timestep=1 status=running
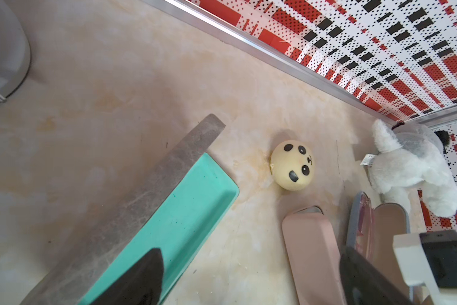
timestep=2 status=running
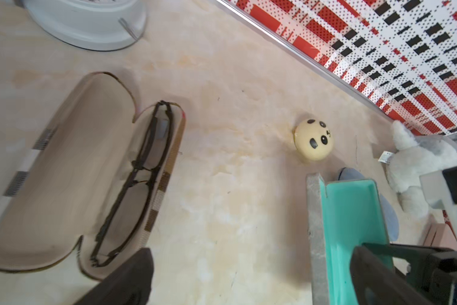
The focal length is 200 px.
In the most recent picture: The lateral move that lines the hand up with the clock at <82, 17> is 16.4 centimetres to the left.
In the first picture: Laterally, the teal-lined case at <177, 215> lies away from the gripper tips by 7.5 centimetres to the left.
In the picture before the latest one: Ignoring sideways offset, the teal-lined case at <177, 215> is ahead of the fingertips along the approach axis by 9.3 centimetres.
